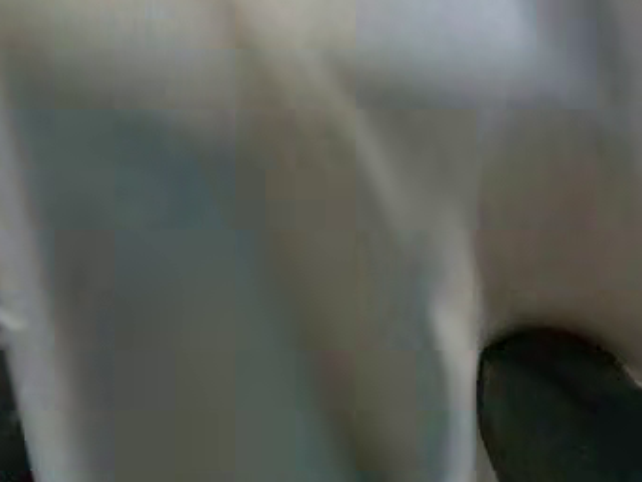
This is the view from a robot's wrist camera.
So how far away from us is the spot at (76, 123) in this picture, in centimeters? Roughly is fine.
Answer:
7 centimeters
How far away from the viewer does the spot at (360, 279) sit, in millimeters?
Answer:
84 millimeters
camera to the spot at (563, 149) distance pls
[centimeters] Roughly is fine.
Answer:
8 centimeters
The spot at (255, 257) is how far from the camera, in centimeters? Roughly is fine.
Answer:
8 centimeters
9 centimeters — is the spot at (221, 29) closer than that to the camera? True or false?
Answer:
true
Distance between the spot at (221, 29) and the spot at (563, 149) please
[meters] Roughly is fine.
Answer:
0.04 meters
